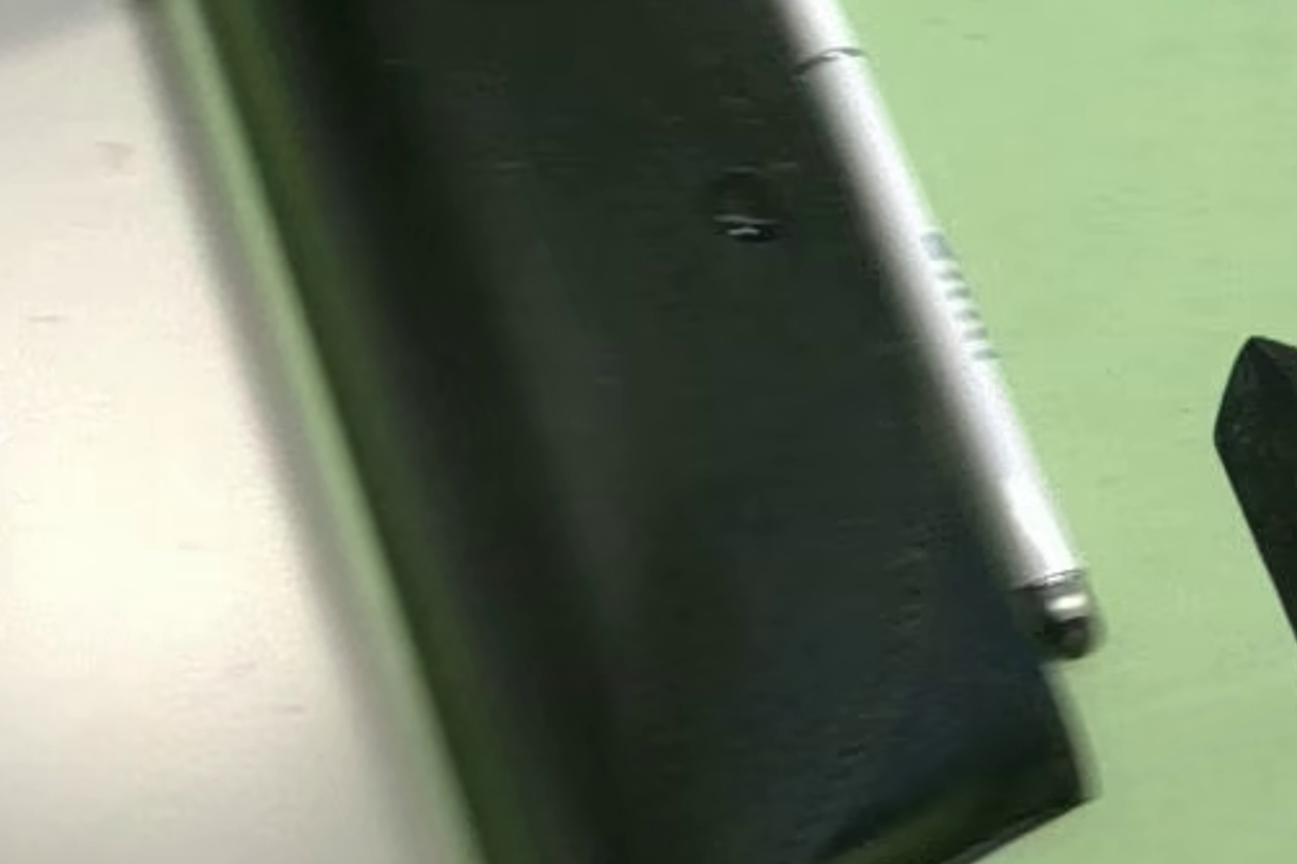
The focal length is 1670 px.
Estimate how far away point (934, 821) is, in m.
0.195
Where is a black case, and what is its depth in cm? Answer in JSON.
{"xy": [622, 370], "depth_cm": 20.1}
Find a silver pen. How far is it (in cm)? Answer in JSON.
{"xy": [906, 241], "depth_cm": 23.0}
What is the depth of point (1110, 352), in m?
0.239
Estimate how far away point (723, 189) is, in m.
0.210
